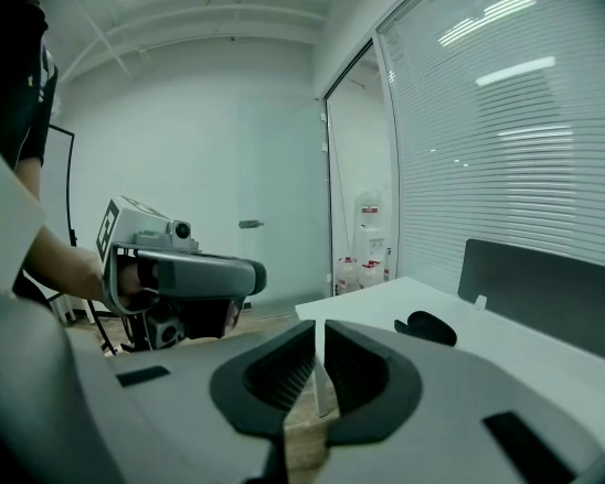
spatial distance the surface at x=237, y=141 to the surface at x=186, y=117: 0.54 m
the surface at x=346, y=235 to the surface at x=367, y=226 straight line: 0.26 m
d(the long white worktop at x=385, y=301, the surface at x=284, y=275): 1.04 m
